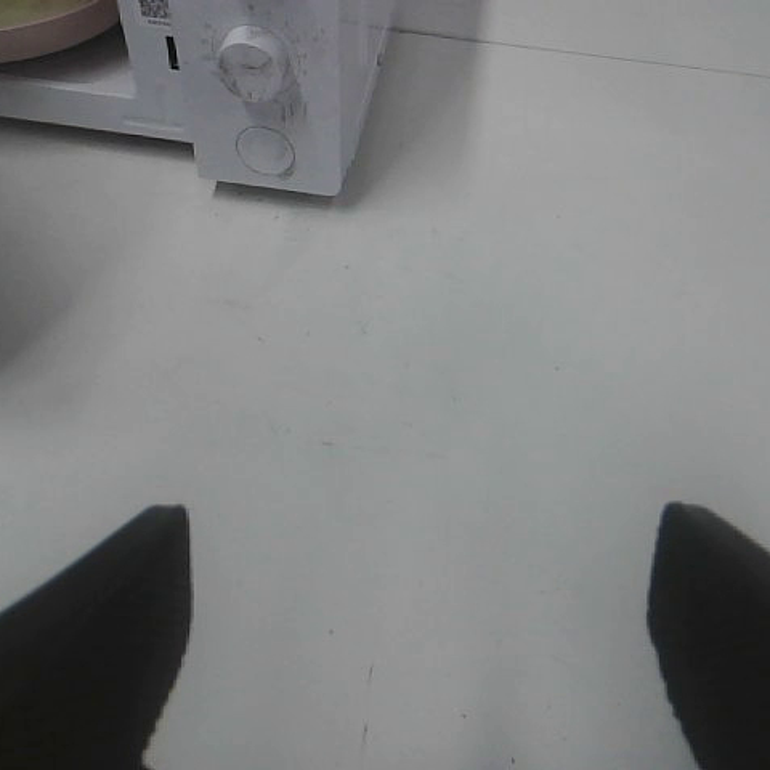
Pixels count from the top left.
Q: If this image were spun half a turn, would the gripper appear left of the round button at column 267, row 151?
A: Yes.
Q: From the viewpoint of someone looking out from the camera, is the round button at column 267, row 151 on their left or right?
A: Left.
